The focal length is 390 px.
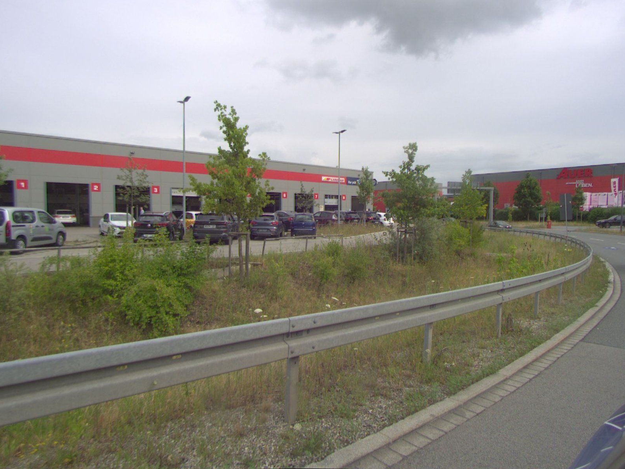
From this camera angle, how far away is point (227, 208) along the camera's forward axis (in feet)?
43.6

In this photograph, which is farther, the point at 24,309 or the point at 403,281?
the point at 403,281

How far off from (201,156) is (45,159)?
43.0 ft

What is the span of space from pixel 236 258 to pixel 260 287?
1.92 m

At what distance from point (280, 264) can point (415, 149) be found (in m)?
8.93

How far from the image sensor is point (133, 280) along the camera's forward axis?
1176 centimetres

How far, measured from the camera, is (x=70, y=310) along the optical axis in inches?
400

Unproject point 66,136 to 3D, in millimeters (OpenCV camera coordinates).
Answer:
(-19767, -7542, 30695)

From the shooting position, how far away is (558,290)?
10298 millimetres

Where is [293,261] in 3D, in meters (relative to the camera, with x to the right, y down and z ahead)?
(-0.77, 1.07, 16.03)

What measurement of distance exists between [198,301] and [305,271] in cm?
502

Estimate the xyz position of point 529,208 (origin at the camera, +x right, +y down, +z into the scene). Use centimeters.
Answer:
(4453, -518, 8036)

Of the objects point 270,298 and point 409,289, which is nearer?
point 270,298

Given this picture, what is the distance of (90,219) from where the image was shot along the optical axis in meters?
32.1

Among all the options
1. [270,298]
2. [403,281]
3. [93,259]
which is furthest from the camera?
[403,281]

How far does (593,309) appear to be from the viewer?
785cm

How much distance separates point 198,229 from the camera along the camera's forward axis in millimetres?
19390

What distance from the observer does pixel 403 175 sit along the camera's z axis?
1853cm

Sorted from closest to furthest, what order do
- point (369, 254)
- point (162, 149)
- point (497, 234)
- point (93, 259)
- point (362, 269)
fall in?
1. point (93, 259)
2. point (362, 269)
3. point (369, 254)
4. point (162, 149)
5. point (497, 234)

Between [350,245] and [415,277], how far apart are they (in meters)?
3.33

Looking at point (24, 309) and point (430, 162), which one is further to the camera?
point (430, 162)

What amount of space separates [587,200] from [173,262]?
76.8 meters

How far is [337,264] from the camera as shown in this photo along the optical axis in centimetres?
1596
